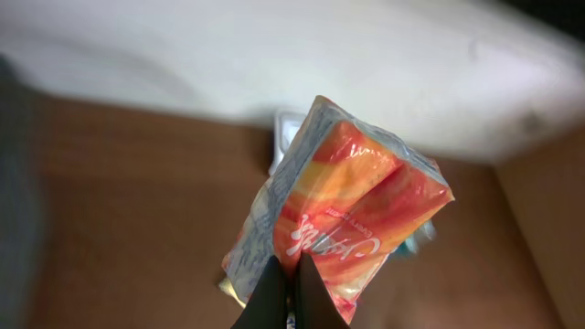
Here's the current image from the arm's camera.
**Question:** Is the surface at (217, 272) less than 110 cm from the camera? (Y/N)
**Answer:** Y.

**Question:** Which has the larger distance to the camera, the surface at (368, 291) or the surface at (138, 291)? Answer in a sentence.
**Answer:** Seen from the camera, of the surface at (368, 291) and the surface at (138, 291) the further one is the surface at (368, 291).

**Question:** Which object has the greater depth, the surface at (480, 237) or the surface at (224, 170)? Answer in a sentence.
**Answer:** Between the surface at (480, 237) and the surface at (224, 170), the more distant from the lens is the surface at (480, 237).

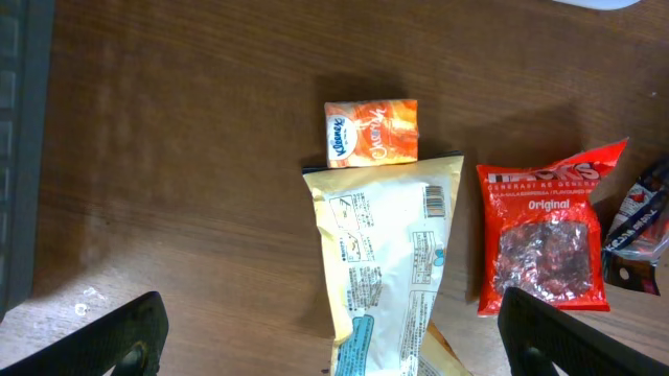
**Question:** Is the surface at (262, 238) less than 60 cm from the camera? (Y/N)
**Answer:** Y.

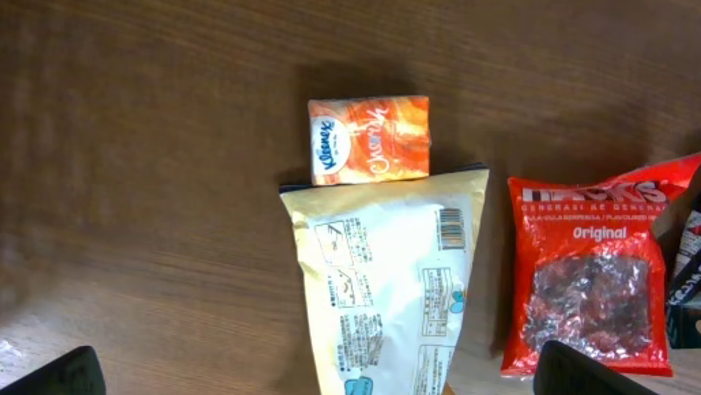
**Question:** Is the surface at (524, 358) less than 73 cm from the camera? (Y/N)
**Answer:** Y.

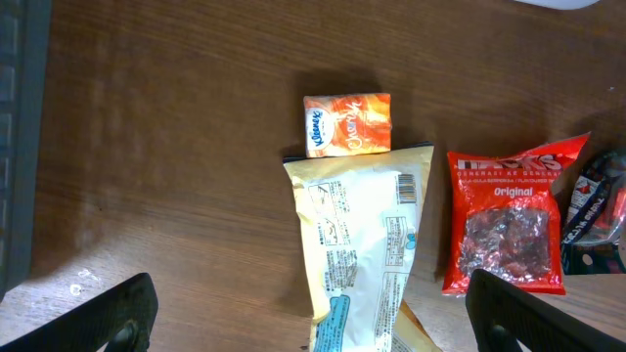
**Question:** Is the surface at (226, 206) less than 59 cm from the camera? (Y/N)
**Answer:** Y.

